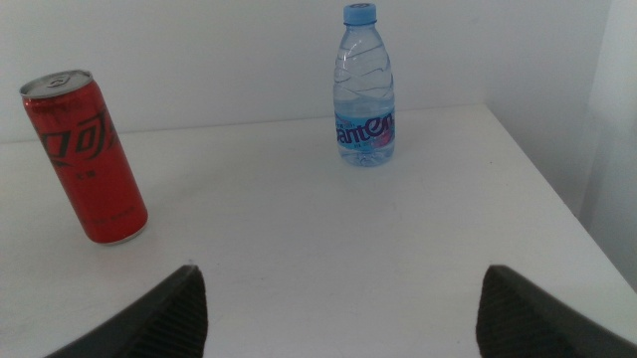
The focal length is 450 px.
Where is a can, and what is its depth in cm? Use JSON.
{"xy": [89, 158], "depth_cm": 36.7}
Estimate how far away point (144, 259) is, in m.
0.396
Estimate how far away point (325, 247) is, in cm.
38.6
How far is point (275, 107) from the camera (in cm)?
63.0
